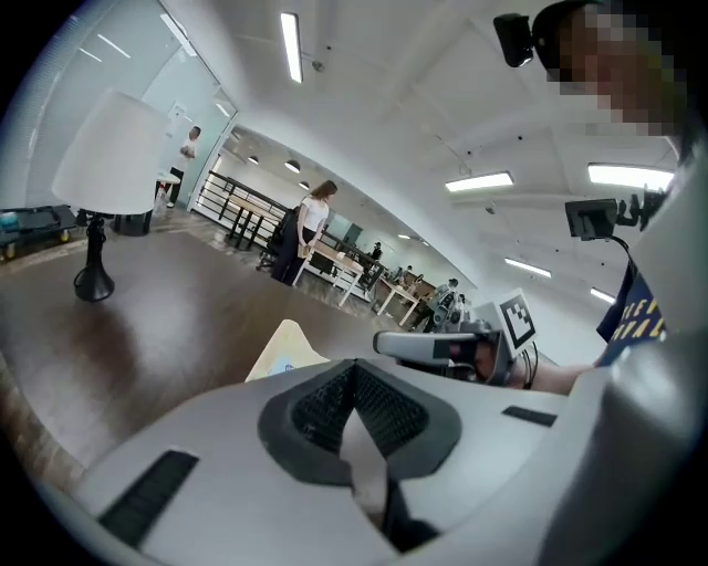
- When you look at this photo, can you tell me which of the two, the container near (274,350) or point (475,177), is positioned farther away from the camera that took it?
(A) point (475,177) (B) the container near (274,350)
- (A)
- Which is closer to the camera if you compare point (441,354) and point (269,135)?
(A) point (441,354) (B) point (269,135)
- (A)
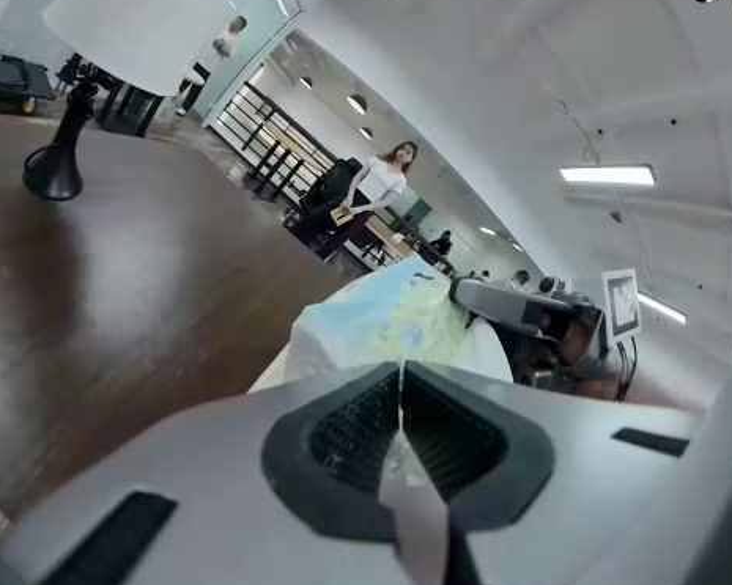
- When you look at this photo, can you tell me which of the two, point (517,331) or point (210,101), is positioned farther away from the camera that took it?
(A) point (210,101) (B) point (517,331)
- (A)
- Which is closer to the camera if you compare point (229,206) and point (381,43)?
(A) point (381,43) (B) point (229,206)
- (B)
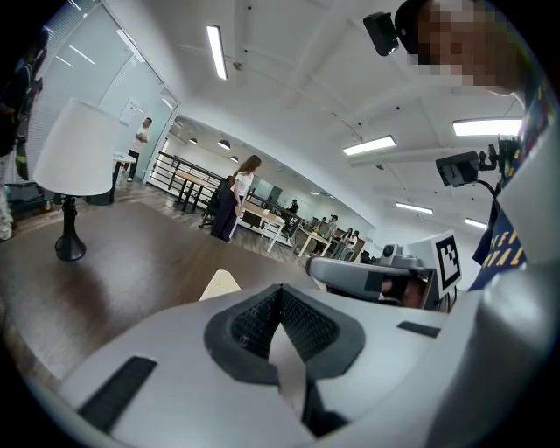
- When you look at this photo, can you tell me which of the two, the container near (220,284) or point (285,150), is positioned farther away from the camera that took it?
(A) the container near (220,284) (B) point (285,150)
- (B)
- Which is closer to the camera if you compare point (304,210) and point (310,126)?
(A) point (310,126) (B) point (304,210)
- (A)
